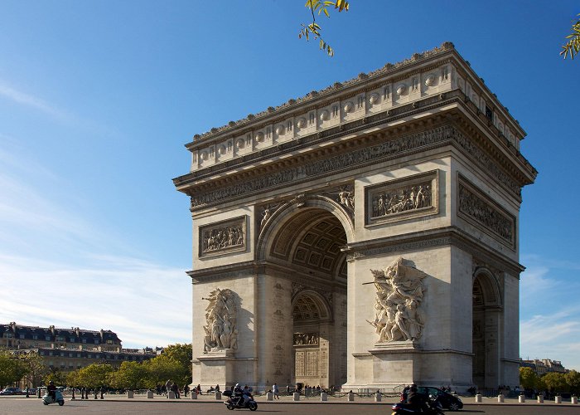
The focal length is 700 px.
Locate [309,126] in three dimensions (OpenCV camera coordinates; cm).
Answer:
(105, -436, 3772)

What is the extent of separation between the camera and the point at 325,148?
36062 mm

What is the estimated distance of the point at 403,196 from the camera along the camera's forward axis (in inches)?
1307

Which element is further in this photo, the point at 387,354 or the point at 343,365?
the point at 343,365

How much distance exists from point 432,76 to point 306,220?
1084 centimetres

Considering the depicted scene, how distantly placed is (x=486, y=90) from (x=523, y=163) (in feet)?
17.6

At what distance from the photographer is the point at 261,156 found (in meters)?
38.9

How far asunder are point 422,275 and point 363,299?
136 inches

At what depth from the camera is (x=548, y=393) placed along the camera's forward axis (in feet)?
140

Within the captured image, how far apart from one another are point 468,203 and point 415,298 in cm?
556

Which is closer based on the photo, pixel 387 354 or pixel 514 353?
pixel 387 354

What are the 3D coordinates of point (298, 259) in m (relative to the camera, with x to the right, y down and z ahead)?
(0.51, 3.04, 41.09)

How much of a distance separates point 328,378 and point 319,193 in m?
12.0

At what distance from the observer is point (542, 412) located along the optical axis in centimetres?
2428

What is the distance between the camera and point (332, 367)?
137 ft

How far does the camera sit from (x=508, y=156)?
36938mm

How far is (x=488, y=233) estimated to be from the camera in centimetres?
3556

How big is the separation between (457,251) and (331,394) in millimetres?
10237

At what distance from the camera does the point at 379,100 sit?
34.9 meters

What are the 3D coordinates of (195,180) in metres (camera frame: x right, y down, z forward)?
(-5.76, -1.64, 42.47)

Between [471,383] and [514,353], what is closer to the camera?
[471,383]
